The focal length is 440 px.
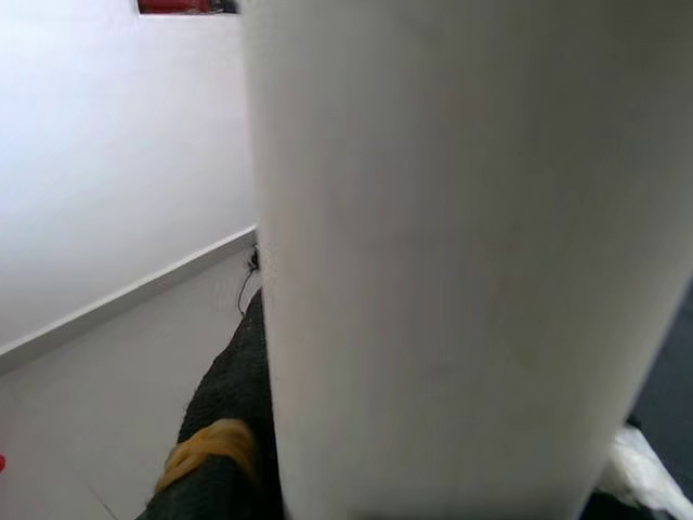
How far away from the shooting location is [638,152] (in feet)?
0.159

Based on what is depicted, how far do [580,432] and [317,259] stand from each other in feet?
0.150

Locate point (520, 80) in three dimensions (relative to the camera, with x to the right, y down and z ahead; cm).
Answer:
(1.9, -1.8, 4.7)

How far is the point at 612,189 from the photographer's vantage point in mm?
49

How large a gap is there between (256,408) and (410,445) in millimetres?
26

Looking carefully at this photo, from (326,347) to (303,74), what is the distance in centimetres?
3.5

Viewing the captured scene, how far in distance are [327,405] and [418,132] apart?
0.039 m

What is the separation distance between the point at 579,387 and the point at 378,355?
0.027 metres

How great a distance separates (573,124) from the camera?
0.047m

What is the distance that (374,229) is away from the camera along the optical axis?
0.053 metres

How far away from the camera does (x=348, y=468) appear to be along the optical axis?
0.210 ft

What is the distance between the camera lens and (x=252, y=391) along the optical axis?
0.236ft

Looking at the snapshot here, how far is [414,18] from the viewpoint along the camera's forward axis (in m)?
0.047

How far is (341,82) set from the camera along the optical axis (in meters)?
0.050

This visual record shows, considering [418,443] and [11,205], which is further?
[11,205]

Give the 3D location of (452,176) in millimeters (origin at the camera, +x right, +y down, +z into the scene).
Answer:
(12, -9, 49)

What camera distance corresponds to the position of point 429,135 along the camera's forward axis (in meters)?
0.049

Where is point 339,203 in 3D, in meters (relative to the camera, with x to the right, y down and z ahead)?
(-0.001, -0.006, 0.053)

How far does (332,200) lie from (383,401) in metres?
0.028

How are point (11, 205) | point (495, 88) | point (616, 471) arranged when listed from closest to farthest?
point (495, 88) < point (616, 471) < point (11, 205)

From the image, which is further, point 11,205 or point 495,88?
point 11,205

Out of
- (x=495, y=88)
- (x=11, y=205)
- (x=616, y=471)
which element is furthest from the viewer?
(x=11, y=205)

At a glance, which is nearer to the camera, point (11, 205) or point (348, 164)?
point (348, 164)
